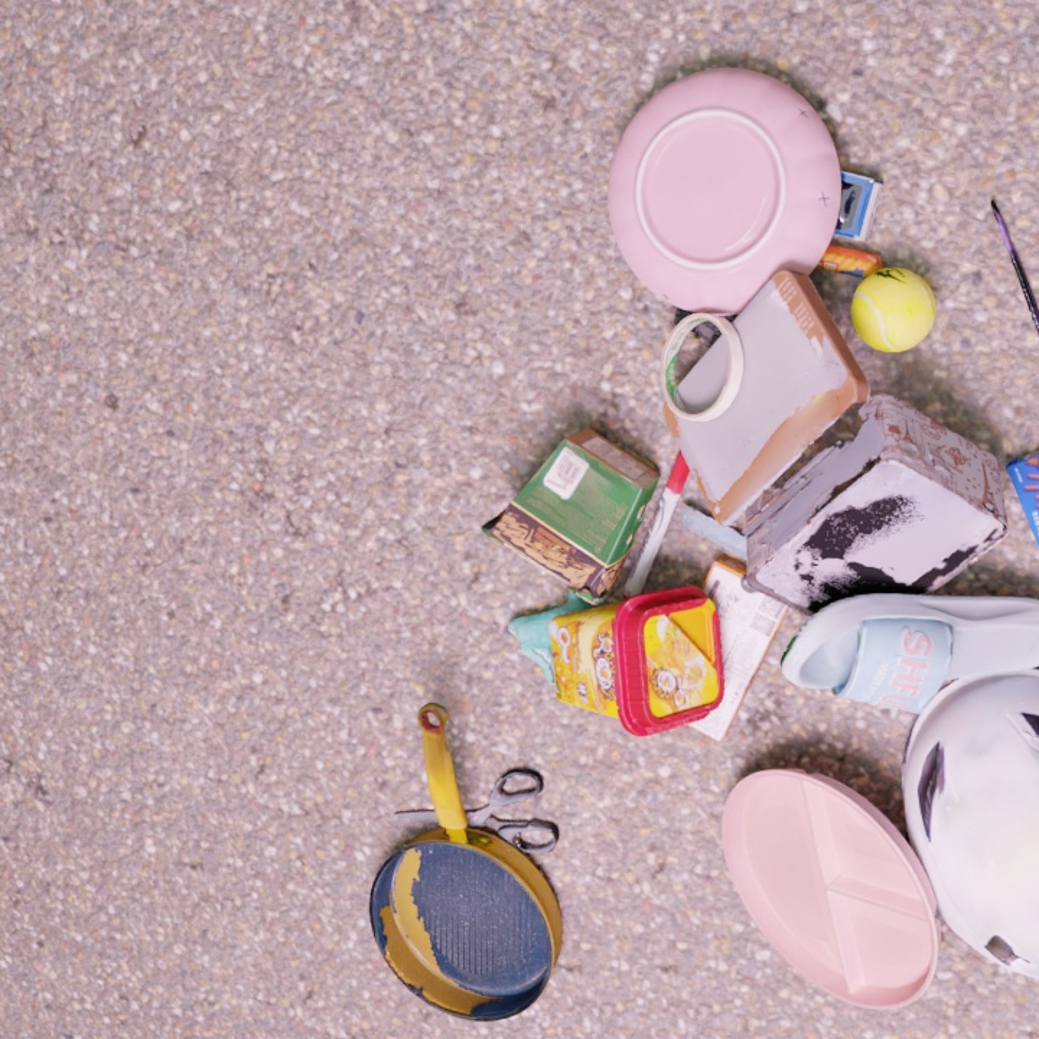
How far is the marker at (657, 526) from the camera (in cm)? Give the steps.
Opposite edges: (684, 457), (630, 596)
Physical size across the view ≈ 13.1 cm
Size in the image = sqrt((684 - 630)^2 + (596 - 457)^2) = 149 px
Focal length ≈ 1320 px
Distance = focal length * physical size / size in the image = 1320 * 13.1 / 149 = 116.1 cm
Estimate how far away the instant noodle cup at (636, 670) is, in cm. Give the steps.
Opposite edges: (552, 660), (721, 660)
Physical size across the view ≈ 14.4 cm
Size in the image = 721 - 552 = 169 px
Distance = focal length * physical size / size in the image = 1320 * 14.4 / 169 = 112.5 cm
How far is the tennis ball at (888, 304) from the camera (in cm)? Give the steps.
Opposite edges: (850, 310), (937, 310)
Physical size across the view ≈ 6.8 cm
Size in the image = 937 - 850 = 87 px
Distance = focal length * physical size / size in the image = 1320 * 6.8 / 87 = 103.2 cm
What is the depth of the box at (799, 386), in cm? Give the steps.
Opposite edges: (675, 326), (944, 585)
Physical size across the view ≈ 29.0 cm
Size in the image = sqrt((944 - 675)^2 + (585 - 326)^2) = 373 px
Distance = focal length * physical size / size in the image = 1320 * 29.0 / 373 = 102.6 cm
